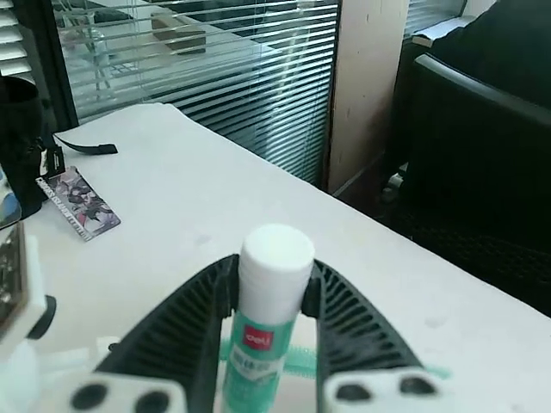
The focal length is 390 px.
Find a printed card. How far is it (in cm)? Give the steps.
Position in the image: (77, 201)
Edge pixels: (57, 175), (104, 232)
Span in the image = sqrt((104 - 57)**2 + (232 - 175)**2) = 74 px
Real span ~ 7.7 cm
Distance from the camera = focal length * real span / span in the image = 390 * 7.7 / 74 = 40.6 cm
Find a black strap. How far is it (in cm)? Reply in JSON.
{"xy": [85, 150], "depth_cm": 53.7}
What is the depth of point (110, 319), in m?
0.367
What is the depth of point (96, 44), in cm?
59.8
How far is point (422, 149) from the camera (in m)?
0.674
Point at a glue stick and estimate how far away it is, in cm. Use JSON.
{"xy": [273, 283], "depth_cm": 12.1}
